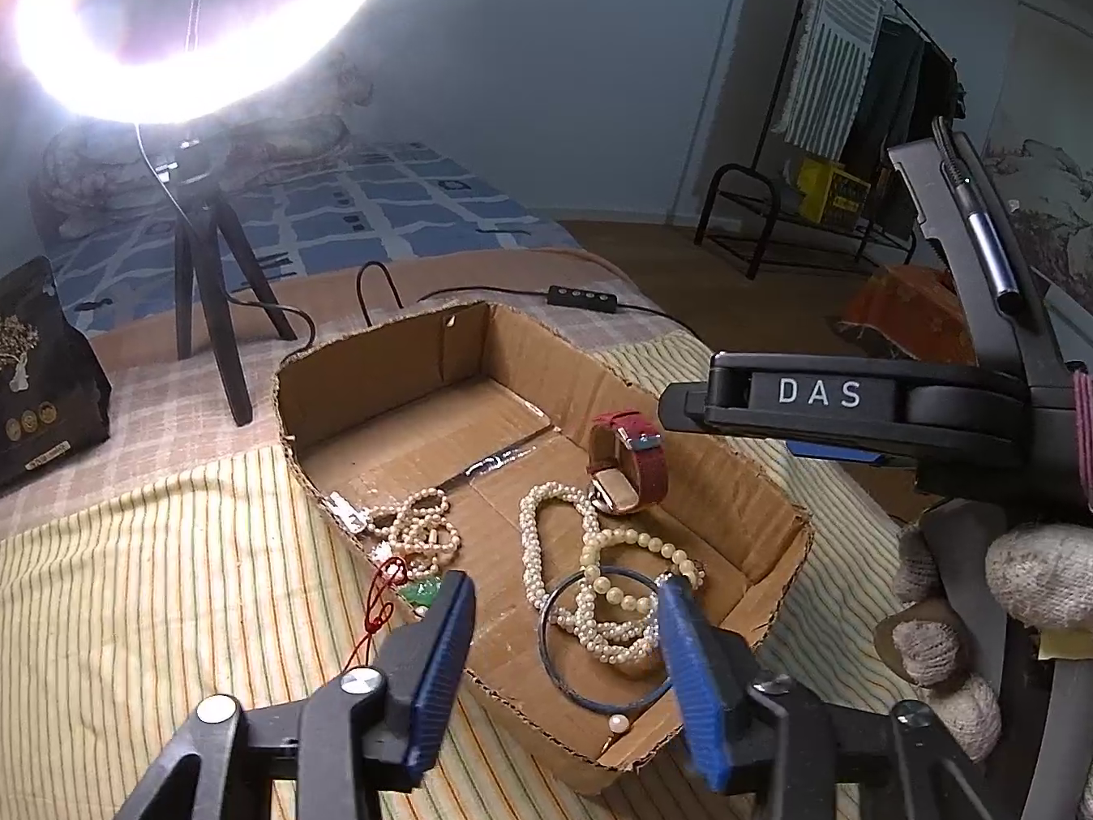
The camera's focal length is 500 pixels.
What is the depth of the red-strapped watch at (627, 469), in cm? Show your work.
Actual size ≈ 5.8 cm
Edges: (618, 411), (634, 511)
Size in pixels = √((634 − 618)² + (511 − 411)²) = 101 px
Distance = focal length × actual size ÷ size in pixels = 500 × 5.8 ÷ 101 = 28.7 cm
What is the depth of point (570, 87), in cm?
141.8
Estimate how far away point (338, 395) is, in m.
0.28
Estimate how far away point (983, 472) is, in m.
0.08
